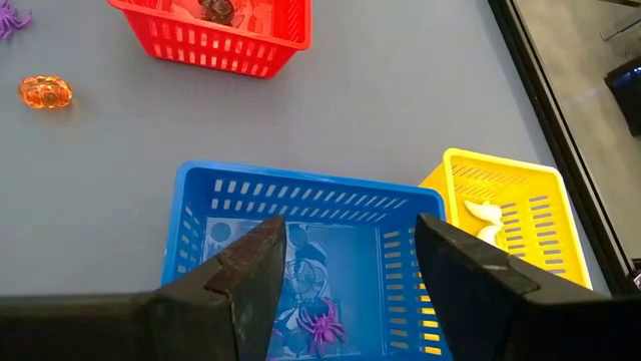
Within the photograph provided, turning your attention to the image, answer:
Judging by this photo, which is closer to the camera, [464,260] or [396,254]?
[464,260]

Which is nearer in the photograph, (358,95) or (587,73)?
(358,95)

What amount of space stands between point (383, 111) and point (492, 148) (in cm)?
12.3

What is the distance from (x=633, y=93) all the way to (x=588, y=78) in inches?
11.47

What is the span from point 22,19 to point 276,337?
25.0 centimetres

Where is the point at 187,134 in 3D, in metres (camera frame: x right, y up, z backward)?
(-0.087, 0.029, -0.216)

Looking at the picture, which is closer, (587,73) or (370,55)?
(370,55)

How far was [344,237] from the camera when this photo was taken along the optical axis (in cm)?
22.9

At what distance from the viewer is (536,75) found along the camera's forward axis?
355 millimetres

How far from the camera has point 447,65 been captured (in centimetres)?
33.4

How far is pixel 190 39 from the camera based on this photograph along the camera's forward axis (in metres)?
0.20

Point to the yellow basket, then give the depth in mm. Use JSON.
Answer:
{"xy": [526, 201], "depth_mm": 267}

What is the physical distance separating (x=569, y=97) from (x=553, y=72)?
17.8cm

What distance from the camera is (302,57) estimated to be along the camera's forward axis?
27.1cm

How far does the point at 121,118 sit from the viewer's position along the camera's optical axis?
204mm

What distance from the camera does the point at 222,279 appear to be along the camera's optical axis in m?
0.06

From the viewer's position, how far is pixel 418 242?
0.338 ft

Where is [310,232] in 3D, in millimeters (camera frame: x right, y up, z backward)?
(-5, -36, -222)

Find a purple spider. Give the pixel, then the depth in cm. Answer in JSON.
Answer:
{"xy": [321, 326], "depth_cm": 20.0}

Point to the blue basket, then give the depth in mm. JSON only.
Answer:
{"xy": [290, 205], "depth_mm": 199}
